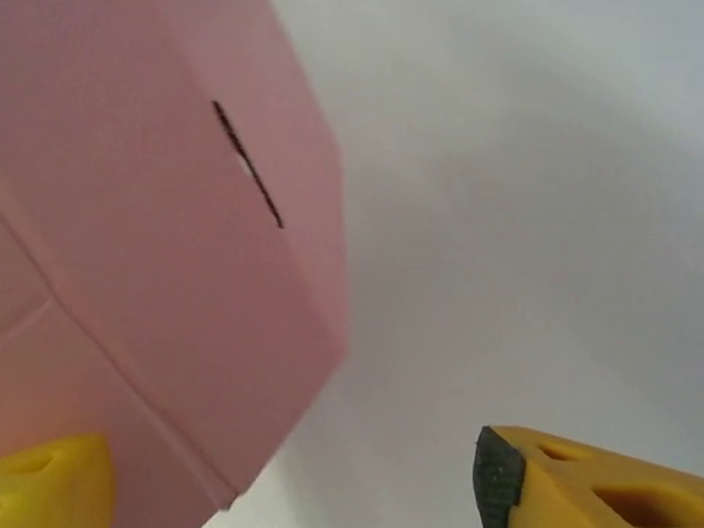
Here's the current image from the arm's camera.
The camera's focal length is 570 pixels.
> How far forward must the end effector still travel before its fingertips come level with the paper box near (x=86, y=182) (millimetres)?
The forward offset of the paper box near (x=86, y=182) from the gripper's fingertips along the approach axis is 20 mm.
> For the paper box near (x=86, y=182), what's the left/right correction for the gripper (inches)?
The sideways correction needed to align the end effector with the paper box near (x=86, y=182) is 1.4 in left.
